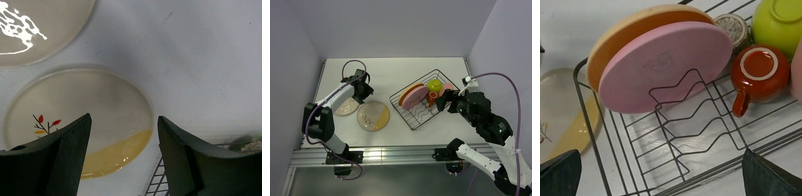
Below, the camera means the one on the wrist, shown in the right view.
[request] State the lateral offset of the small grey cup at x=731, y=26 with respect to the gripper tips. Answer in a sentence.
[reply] The sideways correction needed to align the end effector with the small grey cup at x=731, y=26 is 98 mm right.
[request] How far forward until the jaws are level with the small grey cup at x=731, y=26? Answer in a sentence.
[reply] The fingertips would come level with the small grey cup at x=731, y=26 after a forward move of 314 mm.
